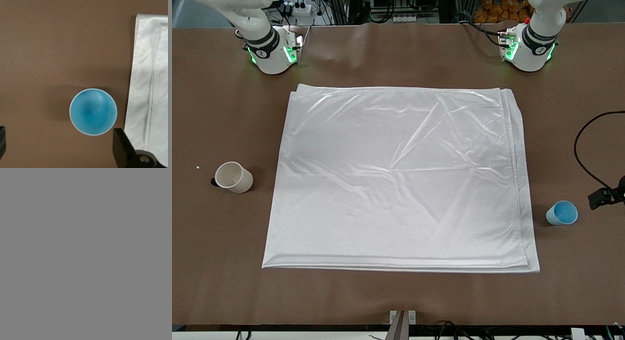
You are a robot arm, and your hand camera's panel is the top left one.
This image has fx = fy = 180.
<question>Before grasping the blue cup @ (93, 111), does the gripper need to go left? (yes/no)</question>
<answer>No</answer>
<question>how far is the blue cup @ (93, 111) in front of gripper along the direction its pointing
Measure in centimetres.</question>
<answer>Approx. 20.9 cm.</answer>
